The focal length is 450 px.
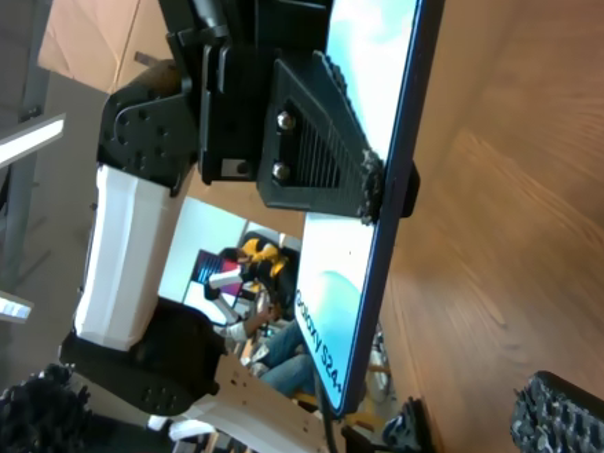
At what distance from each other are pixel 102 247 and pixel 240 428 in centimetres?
24.1

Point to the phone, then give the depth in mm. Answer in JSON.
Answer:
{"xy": [346, 276], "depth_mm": 160}

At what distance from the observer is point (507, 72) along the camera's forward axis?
79.7cm

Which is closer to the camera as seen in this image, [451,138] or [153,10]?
[153,10]

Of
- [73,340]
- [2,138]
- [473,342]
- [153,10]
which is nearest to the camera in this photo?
[73,340]

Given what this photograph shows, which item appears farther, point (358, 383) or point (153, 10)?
point (153, 10)

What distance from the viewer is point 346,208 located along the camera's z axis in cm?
14.5

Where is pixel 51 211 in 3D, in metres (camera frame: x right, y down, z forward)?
(-2.021, -0.122, 3.616)

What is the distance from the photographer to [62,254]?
3.748 m

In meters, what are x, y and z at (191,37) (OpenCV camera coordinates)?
(-0.061, -0.105, 0.249)

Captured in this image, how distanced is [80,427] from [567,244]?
0.540 metres

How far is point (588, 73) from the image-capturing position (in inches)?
22.65

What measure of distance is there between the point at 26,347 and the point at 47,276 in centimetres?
71.7

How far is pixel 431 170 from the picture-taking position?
967 mm

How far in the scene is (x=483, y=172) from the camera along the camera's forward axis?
0.748 metres

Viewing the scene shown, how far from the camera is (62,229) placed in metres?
3.682

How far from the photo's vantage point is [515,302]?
553 mm

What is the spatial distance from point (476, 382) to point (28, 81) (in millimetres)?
3575
